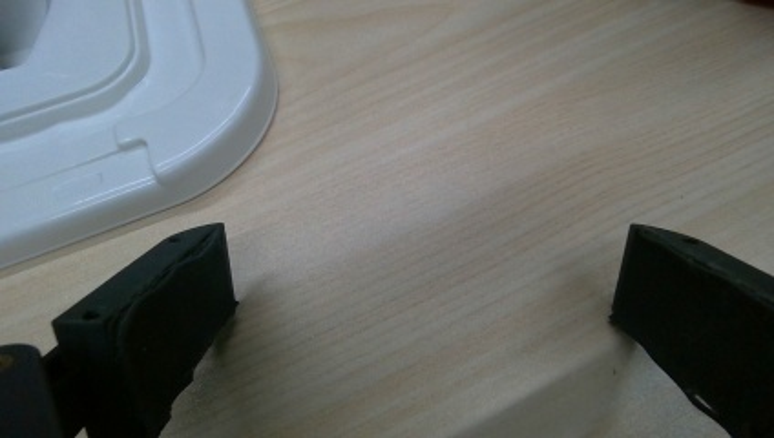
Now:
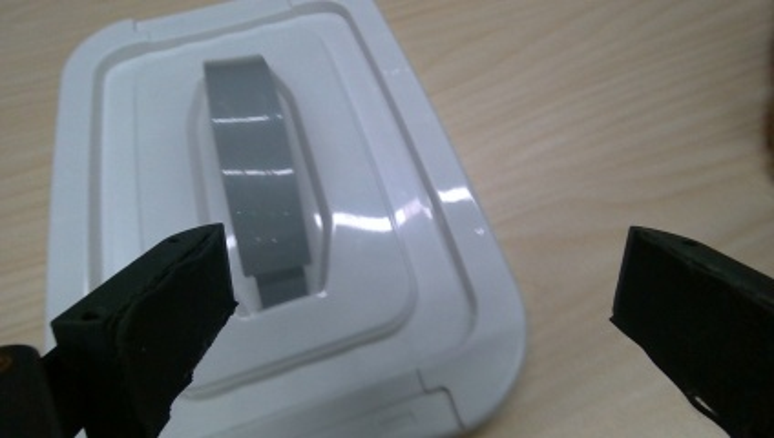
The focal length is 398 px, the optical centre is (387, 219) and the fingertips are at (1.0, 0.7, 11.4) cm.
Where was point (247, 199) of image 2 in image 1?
out of view
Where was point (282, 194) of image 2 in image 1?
out of view
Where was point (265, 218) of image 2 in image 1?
out of view
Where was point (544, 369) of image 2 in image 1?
[295, 137]
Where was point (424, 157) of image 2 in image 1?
out of view
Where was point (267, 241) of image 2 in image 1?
out of view
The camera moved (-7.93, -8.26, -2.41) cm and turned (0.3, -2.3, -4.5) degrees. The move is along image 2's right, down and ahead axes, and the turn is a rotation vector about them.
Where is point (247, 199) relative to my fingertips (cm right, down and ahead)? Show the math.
Match in image 1: out of view, so can't triangulate
Estimated depth ≈ 13.3 cm
Right of the camera = (x − centre x) × depth ÷ focal length = (247 − 387) × 13.3 ÷ 398 = -4.7 cm
Down from the camera = (y − centre y) × depth ÷ focal length = (199 − 219) × 13.3 ÷ 398 = -0.7 cm
From the fingertips = (right, down, depth) − fingertips = (-4.7, -0.7, 13.3) − (1.0, 0.7, 11.4) = (-5.7, -1.4, 1.9) cm
Between the fingers? no
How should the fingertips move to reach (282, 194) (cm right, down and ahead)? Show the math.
Match in image 1: out of view, so can't triangulate
Estimated depth ≈ 13.7 cm
Right of the camera = (x − centre x) × depth ÷ focal length = (282 − 387) × 13.7 ÷ 398 = -3.6 cm
Down from the camera = (y − centre y) × depth ÷ focal length = (194 − 219) × 13.7 ÷ 398 = -0.9 cm
From the fingertips = (right, down, depth) − fingertips = (-3.6, -0.9, 13.7) − (1.0, 0.7, 11.4) = (-4.6, -1.6, 2.3) cm
Between the fingers? no
